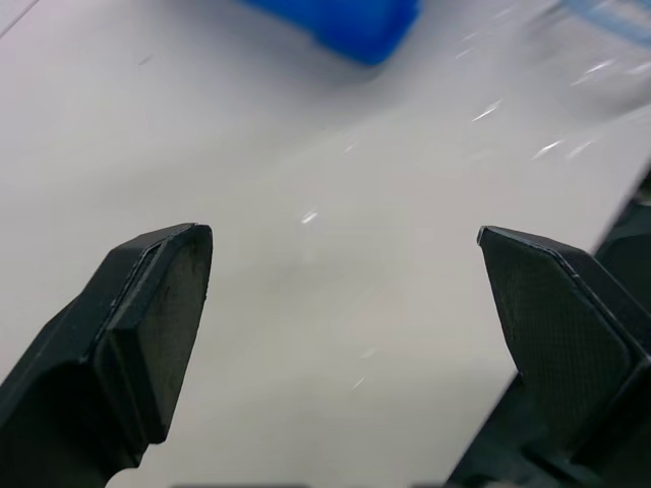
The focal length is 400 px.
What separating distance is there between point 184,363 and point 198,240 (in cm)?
2.6

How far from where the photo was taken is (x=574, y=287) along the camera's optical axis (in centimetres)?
6.6

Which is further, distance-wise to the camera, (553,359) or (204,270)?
(204,270)

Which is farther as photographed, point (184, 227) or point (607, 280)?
point (184, 227)

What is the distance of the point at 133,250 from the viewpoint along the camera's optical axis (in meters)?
0.072

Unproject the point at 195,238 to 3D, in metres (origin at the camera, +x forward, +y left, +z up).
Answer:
(0.086, 0.027, 0.001)

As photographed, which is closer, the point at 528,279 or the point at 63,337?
the point at 63,337

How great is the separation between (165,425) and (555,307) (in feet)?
0.233

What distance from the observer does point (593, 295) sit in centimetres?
6.3

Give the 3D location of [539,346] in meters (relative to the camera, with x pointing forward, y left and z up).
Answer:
(0.075, -0.040, -0.020)

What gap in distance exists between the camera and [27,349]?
0.056m

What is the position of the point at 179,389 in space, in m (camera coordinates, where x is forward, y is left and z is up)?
(0.075, 0.027, -0.028)

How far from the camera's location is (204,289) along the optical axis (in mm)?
93

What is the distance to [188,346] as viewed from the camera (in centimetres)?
8.1

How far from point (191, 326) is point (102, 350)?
2.8 centimetres

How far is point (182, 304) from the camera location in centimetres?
7.6

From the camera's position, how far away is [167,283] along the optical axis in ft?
0.223

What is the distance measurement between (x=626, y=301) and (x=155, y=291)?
74 millimetres

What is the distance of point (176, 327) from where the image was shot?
0.074 m
